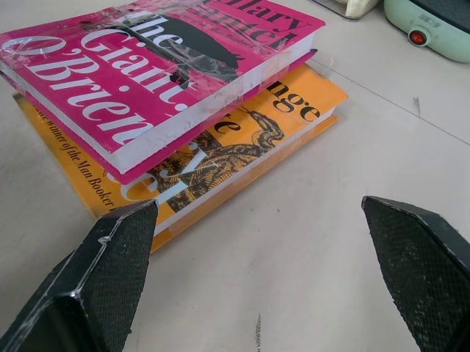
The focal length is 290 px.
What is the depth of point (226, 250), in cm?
20.6
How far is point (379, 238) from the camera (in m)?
0.090
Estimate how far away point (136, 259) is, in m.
0.083
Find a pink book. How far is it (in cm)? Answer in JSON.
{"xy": [147, 66], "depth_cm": 20.8}
